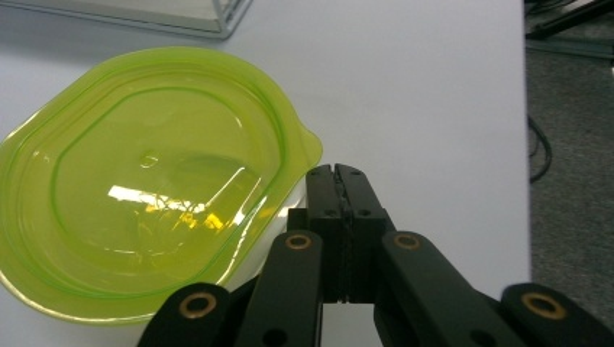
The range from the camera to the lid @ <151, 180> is 16.2 cm.
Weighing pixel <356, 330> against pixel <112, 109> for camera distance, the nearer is pixel <356, 330>.
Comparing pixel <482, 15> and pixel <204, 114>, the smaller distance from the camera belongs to pixel <204, 114>.
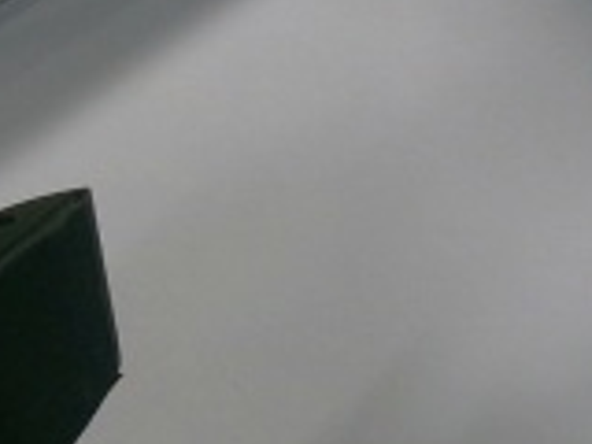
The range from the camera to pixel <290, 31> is 19.0 cm.
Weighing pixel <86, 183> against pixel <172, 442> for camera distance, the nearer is pixel <172, 442>.
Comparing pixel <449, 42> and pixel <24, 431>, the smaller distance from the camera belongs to pixel <24, 431>.
